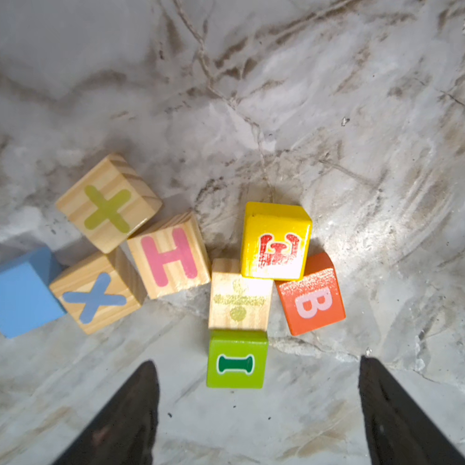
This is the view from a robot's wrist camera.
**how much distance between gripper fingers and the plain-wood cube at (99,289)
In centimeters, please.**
8.6 cm away.

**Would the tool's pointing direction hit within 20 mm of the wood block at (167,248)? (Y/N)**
N

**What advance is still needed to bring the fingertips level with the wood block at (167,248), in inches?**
About 2.0 in along the axis.

